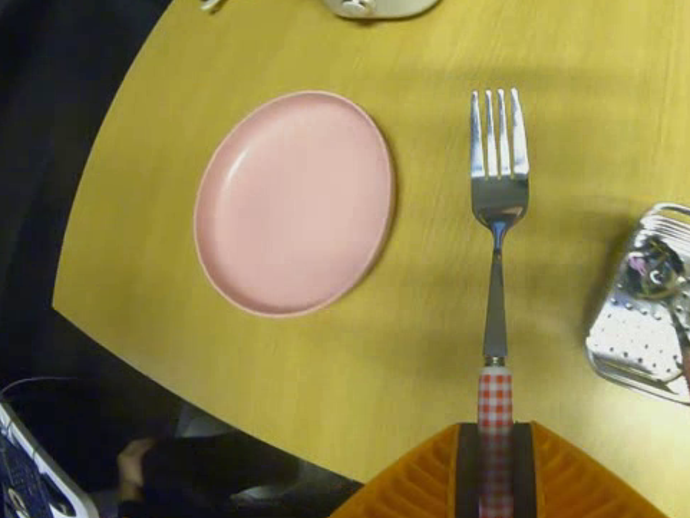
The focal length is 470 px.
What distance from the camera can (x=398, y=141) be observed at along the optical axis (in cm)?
37.5

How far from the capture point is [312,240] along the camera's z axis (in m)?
0.391

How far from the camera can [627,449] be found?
25.1cm

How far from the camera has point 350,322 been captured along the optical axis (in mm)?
368

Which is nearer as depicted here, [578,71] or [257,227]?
[578,71]

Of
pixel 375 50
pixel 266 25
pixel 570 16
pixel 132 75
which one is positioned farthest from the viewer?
pixel 132 75

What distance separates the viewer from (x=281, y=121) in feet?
1.386

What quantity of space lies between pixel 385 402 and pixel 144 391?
1.175m

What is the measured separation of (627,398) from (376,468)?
0.201m

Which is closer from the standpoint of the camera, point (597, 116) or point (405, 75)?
point (597, 116)

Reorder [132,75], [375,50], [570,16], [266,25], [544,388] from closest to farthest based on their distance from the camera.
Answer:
1. [544,388]
2. [570,16]
3. [375,50]
4. [266,25]
5. [132,75]

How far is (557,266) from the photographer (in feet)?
0.971

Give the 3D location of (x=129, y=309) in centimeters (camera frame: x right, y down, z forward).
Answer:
(-25.9, 6.5, 51.1)

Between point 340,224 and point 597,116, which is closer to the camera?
point 597,116

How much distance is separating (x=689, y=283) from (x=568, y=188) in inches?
4.57

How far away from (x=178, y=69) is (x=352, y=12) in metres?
0.294

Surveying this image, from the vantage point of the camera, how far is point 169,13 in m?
0.637

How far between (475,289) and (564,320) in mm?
68

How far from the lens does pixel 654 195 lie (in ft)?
0.878

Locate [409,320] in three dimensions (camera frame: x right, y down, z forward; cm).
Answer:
(4.7, 5.2, 34.4)

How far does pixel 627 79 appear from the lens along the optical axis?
28.6 centimetres

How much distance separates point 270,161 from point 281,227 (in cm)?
7.3

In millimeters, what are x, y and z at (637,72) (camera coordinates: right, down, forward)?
(213, -169, 283)
